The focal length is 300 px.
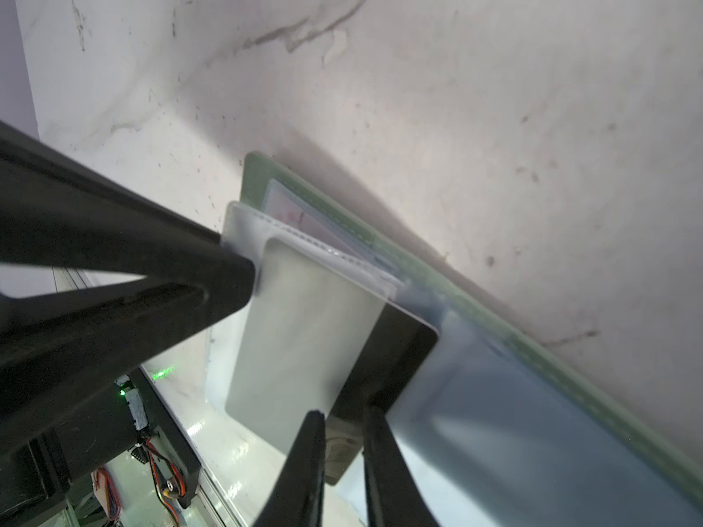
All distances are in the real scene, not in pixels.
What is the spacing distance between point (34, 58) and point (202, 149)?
28.8 cm

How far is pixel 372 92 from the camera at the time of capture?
0.081m

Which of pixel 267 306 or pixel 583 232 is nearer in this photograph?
pixel 583 232

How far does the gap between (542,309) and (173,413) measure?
28.6cm

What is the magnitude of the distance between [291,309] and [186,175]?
0.099 meters

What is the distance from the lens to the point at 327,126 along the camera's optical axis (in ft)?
0.302

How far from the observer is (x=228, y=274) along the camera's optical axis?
0.272 ft

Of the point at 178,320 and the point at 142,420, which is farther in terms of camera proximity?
the point at 142,420

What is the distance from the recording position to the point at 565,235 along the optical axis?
6.5cm

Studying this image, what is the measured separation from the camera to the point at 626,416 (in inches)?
2.59

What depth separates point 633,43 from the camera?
5.3 centimetres

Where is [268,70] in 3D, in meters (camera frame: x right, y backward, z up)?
(-0.029, -0.101, 0.063)

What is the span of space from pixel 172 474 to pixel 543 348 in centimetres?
30.6

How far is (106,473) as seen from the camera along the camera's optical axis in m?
0.534

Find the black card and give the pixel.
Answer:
[395,350]

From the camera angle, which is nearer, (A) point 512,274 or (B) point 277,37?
(A) point 512,274

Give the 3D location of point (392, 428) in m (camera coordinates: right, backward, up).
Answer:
(0.012, -0.088, -0.045)

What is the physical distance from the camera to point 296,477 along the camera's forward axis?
0.222ft
